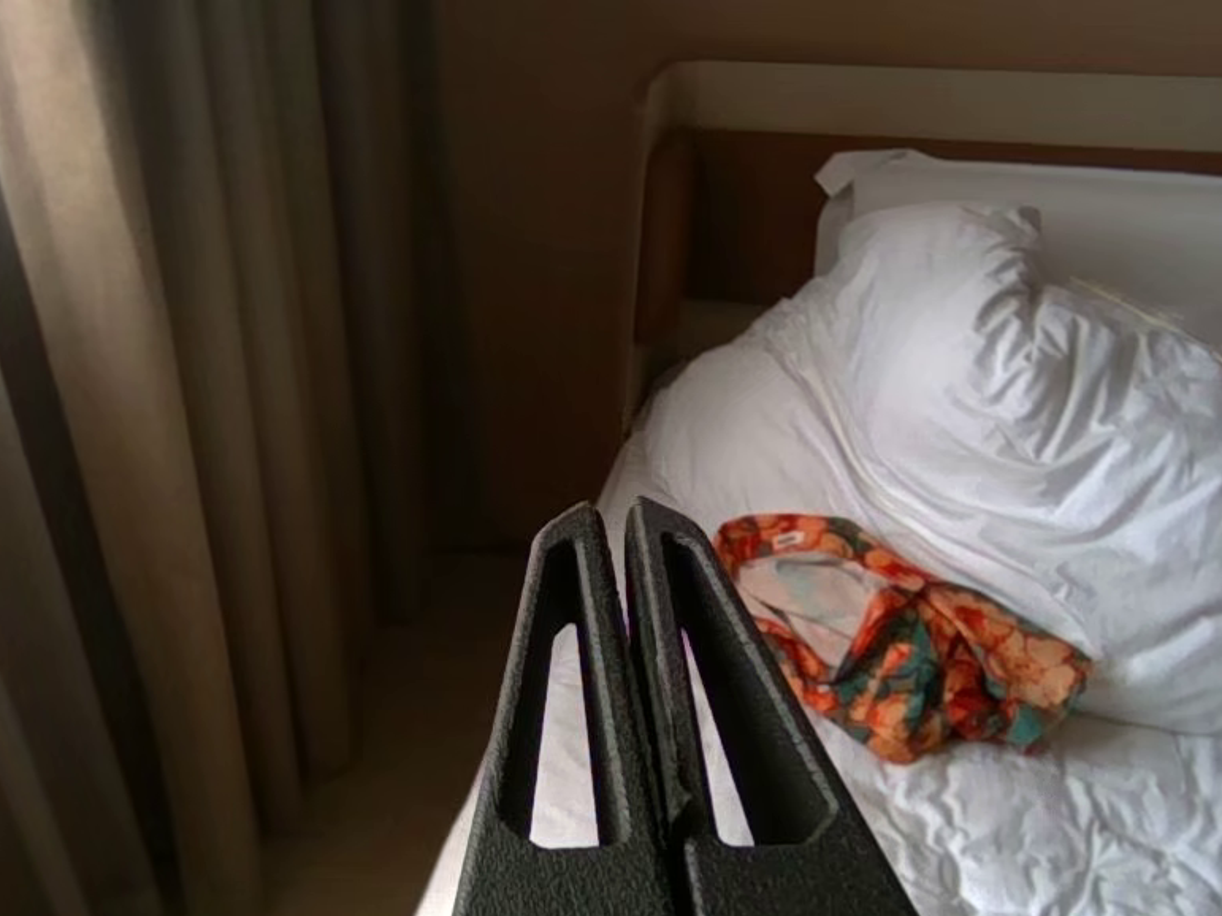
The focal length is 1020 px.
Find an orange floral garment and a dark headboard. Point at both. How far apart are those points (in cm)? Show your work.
Orange floral garment: pixel (915, 663), depth: about 105.8 cm
Dark headboard: pixel (733, 192), depth: about 173.9 cm
Difference in the image plane: about 75.4 cm
Depth difference = 173.9 - 105.8 = 68.1 cm
Total distance = sqrt(difference in the image plane^2 + depth difference^2) = sqrt(75.4^2 + 68.1^2) = 101.6 cm
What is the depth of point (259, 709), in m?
1.450
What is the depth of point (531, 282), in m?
1.993
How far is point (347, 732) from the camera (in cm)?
179.1
